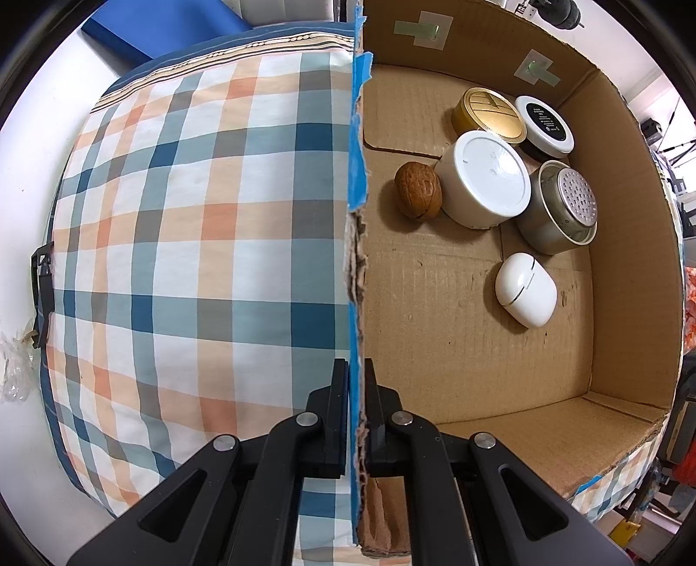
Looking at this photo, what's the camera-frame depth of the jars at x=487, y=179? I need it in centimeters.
15.0 cm

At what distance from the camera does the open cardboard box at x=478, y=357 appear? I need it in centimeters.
17.4 cm

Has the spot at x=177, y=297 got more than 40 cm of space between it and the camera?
no

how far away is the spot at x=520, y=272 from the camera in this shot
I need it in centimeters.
15.7 cm

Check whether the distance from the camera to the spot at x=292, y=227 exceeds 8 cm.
yes

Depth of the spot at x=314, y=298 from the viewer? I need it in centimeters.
18.1 cm

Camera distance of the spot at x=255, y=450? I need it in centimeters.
6.6 cm

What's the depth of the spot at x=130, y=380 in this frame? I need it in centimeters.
17.1 cm

